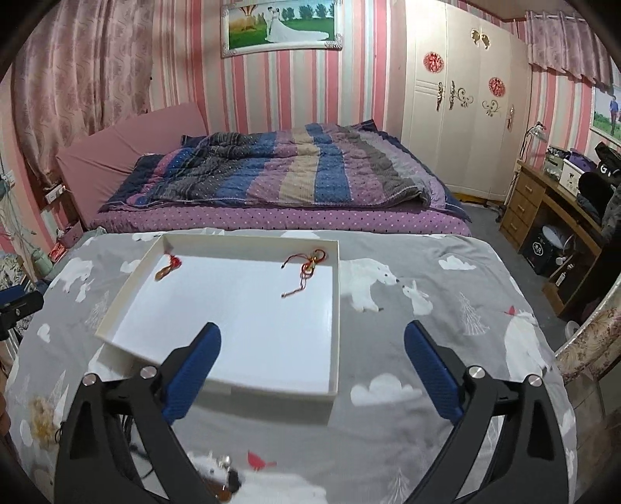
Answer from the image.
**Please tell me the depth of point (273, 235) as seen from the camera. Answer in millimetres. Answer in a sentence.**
Looking through the camera, point (273, 235) is about 444 mm away.

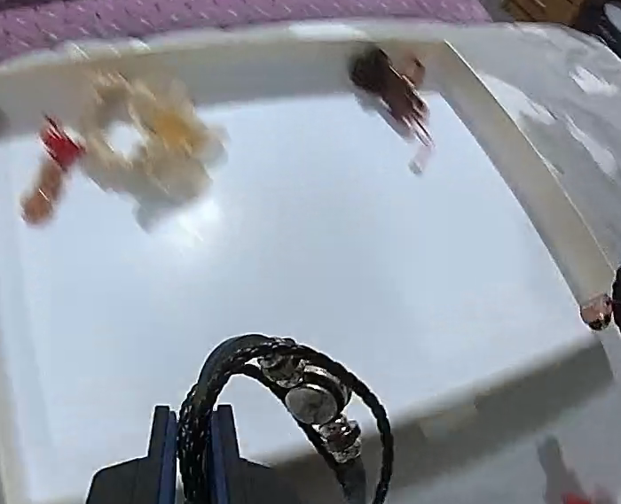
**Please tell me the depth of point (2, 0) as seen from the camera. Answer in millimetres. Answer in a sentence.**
Looking through the camera, point (2, 0) is about 756 mm away.

